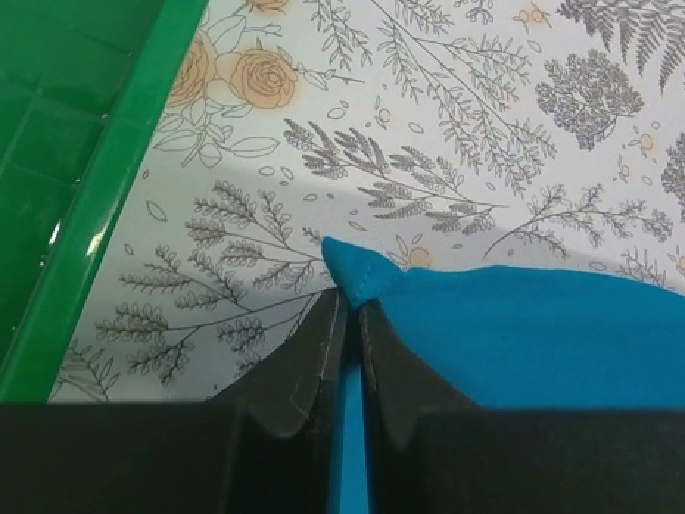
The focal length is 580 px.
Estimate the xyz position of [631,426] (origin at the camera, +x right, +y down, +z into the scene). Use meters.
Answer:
(0.017, 0.010, 0.033)

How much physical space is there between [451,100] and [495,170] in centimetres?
4.0

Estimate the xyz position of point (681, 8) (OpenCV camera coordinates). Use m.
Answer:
(0.208, -0.153, 0.341)

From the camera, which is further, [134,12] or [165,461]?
[134,12]

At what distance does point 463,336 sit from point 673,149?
188 millimetres

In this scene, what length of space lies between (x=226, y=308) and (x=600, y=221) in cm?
20.0

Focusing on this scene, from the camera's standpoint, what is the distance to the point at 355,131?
256 mm

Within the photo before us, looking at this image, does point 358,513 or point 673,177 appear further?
point 673,177

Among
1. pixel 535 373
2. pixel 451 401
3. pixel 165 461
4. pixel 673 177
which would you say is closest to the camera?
pixel 165 461

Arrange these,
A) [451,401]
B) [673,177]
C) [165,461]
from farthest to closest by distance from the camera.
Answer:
[673,177] → [451,401] → [165,461]

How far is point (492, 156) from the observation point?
0.921ft

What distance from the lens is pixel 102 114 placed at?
0.215 meters

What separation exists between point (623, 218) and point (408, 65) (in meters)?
0.145

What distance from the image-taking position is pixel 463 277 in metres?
0.256

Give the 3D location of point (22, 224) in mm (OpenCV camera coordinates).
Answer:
(-112, -11, 203)

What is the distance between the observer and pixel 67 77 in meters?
0.212

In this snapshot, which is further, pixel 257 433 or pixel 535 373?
pixel 535 373

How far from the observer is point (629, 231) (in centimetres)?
30.9

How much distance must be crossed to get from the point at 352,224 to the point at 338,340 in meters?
0.143

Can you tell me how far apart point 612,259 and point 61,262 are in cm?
26.2

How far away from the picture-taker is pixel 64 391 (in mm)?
206

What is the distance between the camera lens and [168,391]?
0.218 meters

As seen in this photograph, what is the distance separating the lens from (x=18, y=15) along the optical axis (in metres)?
0.208
